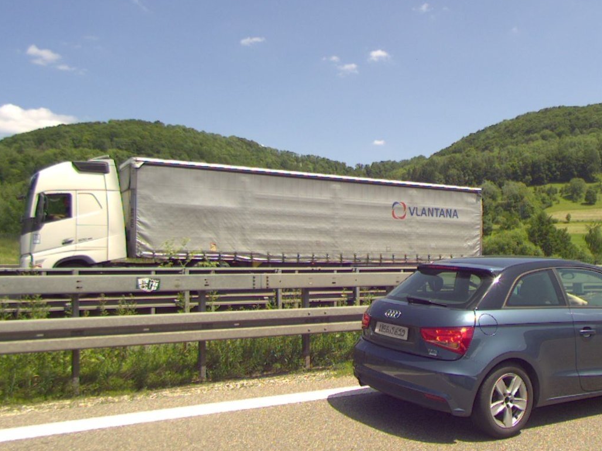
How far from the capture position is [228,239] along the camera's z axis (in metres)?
18.8

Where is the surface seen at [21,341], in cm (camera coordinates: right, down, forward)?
(-263, 106, 573)

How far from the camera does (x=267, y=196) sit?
19395 mm

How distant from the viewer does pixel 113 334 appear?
6.09 metres

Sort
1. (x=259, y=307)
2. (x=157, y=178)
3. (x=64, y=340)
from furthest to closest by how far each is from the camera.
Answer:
(x=157, y=178)
(x=259, y=307)
(x=64, y=340)

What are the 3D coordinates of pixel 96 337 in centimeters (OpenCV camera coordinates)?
(-206, 109, 604)

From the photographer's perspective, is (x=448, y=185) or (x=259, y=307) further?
(x=448, y=185)

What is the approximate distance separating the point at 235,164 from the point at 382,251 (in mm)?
6339

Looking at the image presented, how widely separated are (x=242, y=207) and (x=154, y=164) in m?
2.96

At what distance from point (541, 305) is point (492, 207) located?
1996 cm

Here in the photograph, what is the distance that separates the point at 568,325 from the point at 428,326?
4.65ft

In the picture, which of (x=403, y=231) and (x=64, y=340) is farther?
(x=403, y=231)

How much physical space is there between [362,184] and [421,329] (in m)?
16.9

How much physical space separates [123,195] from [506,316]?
590 inches

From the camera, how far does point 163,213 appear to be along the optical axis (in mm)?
18059

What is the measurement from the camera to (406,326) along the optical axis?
4170 millimetres

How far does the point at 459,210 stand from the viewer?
22872mm

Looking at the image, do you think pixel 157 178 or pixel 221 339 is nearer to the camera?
pixel 221 339

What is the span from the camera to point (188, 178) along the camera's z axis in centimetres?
1829

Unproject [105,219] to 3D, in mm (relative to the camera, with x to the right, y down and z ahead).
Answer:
(-5631, -174, 17419)

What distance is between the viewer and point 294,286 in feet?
24.5

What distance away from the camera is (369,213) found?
21032mm

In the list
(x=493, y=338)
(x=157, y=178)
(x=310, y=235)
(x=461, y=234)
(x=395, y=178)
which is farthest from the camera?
(x=461, y=234)
